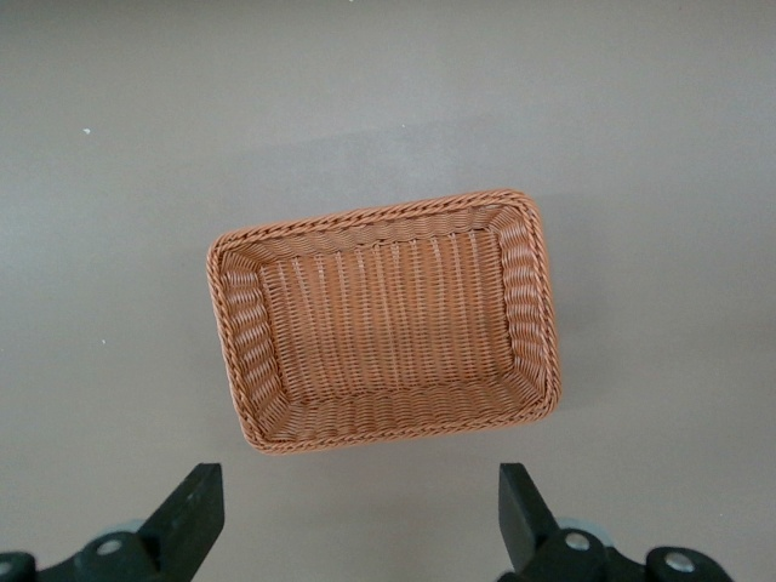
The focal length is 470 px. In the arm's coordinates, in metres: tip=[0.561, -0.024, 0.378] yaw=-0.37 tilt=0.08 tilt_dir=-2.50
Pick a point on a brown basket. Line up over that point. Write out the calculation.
Brown basket: pixel (389, 321)
Spot straight below the gripper: (397, 298)
Offset right in the picture ≈ -0.010 m
Offset up in the picture ≈ -0.027 m
Picture right, in the arm's axes = (cos(yaw), sin(yaw)) = (cos(-0.37), sin(-0.37)) = (0.932, -0.362)
Picture up, in the arm's axes = (-sin(yaw), cos(yaw)) = (0.362, 0.932)
Move = offset right × picture right + offset up × picture up = -0.010 × (0.932, -0.362) + (-0.027) × (0.362, 0.932) = (-0.019, -0.022) m
New position = tip + move = (0.561, -0.024) + (-0.019, -0.022) = (0.542, -0.046) m
Distance to move = √((-0.019)² + (-0.022)²) = 0.029 m
Lined up before moving (within 0.02 m)? 0.029 ≥ 0.02, so no
